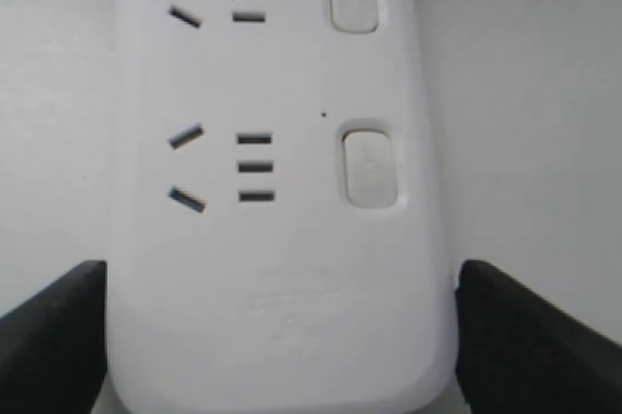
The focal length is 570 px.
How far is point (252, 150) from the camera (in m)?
0.12
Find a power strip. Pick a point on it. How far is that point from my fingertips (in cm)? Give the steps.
Where the fingertips would meet: pixel (289, 325), depth ≈ 12.0 cm
Power strip: pixel (281, 286), depth ≈ 11.3 cm
Forward = object depth − fingertip depth = 11.3 − 12.0 = -0.7 cm
Right of the fingertips ≈ -0.2 cm
Down from the fingertips ≈ -0.9 cm
Total distance = √(forward² + right² + down²) = √((-0.7)² + (-0.2)² + (-0.9)²) = 1.2 cm
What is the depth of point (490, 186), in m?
0.16
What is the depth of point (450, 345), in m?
0.12
